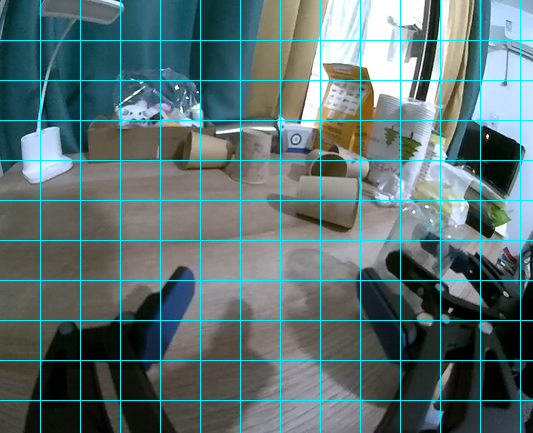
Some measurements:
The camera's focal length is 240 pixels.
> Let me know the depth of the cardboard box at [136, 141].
37.7cm
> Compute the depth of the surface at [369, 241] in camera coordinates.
30.5cm
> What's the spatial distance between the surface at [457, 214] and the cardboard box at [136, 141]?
66.1cm
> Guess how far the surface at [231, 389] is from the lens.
12.1cm
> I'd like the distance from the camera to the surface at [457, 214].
37.5cm
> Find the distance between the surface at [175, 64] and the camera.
43.4cm
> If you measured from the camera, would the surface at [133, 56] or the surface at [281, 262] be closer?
the surface at [281, 262]
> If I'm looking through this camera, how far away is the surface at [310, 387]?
13.0cm
